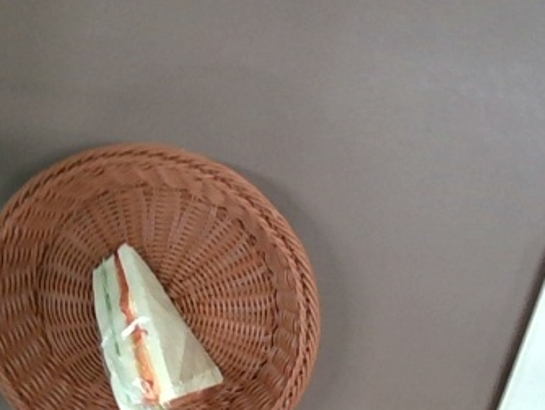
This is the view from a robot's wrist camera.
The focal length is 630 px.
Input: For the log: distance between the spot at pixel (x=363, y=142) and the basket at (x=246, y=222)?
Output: Approximately 122 mm.
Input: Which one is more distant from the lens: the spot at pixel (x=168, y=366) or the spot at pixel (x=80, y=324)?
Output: The spot at pixel (x=80, y=324).
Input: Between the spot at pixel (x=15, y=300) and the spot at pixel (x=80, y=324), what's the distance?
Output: Approximately 60 mm.
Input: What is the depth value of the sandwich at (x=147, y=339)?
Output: Approximately 489 mm.
